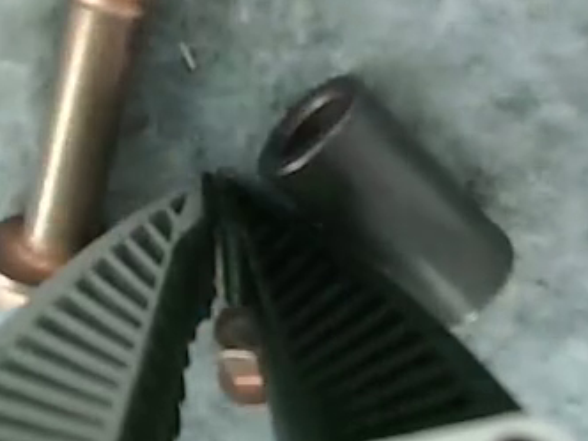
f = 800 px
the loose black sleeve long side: 4 cm
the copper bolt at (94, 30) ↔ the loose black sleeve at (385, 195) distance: 4 cm
